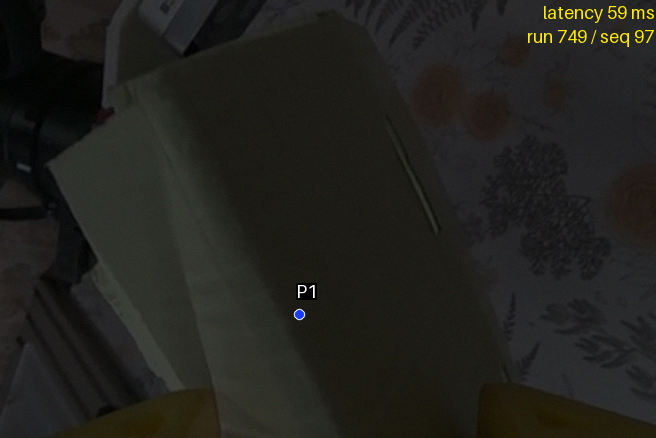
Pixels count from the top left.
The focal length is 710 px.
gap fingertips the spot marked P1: 19 millimetres
